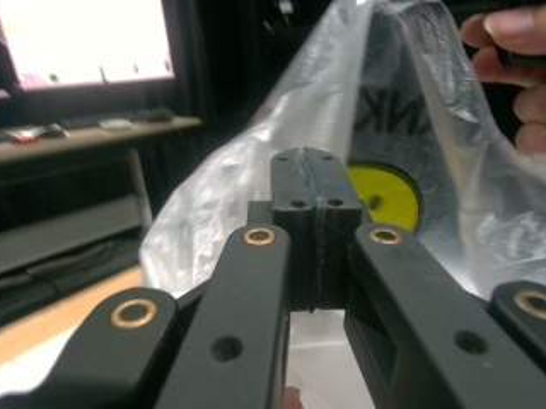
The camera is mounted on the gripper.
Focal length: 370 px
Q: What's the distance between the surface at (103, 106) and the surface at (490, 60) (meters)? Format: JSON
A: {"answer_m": 1.62}
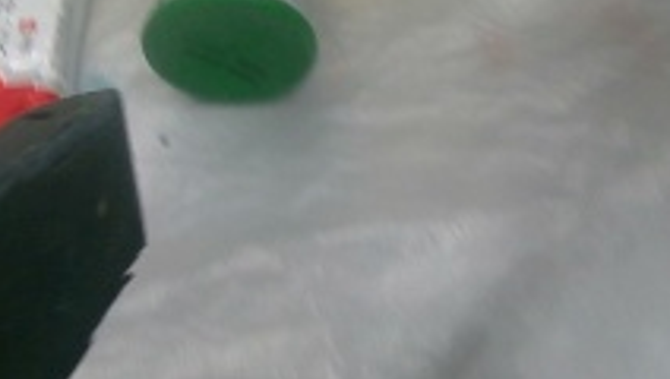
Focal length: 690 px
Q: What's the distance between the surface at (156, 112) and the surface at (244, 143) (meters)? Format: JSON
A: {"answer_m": 0.02}
